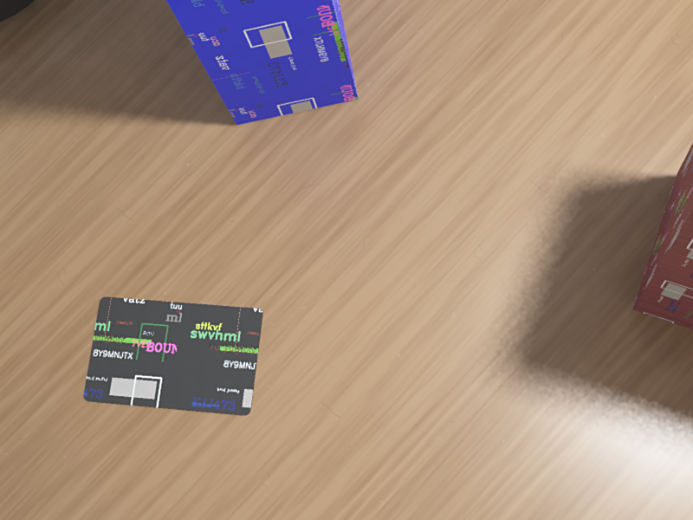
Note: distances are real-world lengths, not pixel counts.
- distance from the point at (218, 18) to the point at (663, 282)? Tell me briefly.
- Approximately 22.2 centimeters.
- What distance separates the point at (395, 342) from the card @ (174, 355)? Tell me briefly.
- Around 11.1 centimeters.
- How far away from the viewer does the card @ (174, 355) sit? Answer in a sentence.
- It's 52.1 centimeters away.
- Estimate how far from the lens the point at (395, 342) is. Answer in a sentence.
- The point at (395, 342) sits about 51.0 centimeters away.
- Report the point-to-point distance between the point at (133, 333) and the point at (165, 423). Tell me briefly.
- Straight line: 4.9 centimeters.
